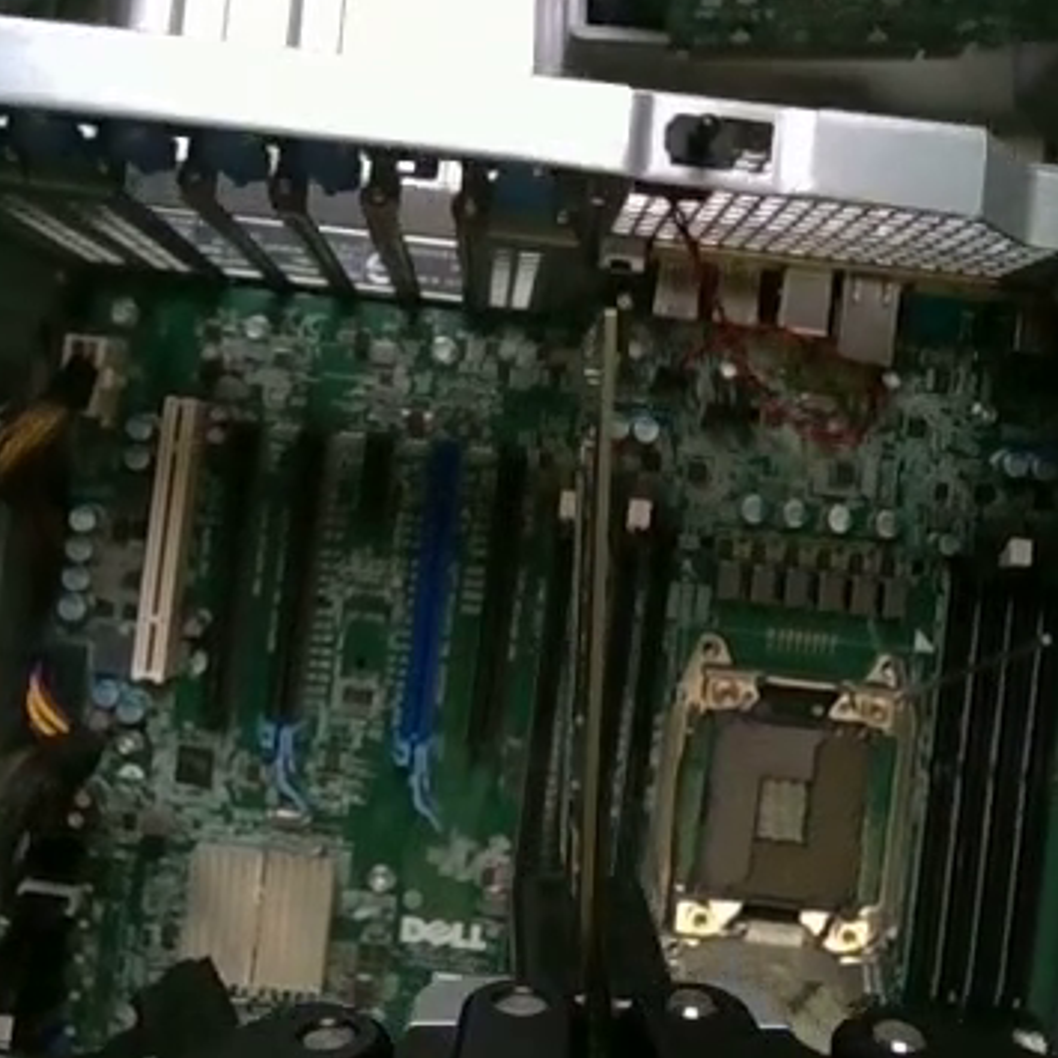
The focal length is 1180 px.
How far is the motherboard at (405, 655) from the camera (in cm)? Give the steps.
Physical size: about 31.0 cm
Edges: (46, 662), (1050, 645)
Size in the image = sqrt((1050 - 46)^2 + (662 - 645)^2) = 1004 px
Depth = focal length * physical size / size in the image = 1180 * 31.0 / 1004 = 36.4 cm
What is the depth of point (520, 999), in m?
0.11
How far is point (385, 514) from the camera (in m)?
0.37
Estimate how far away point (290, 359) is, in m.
0.37
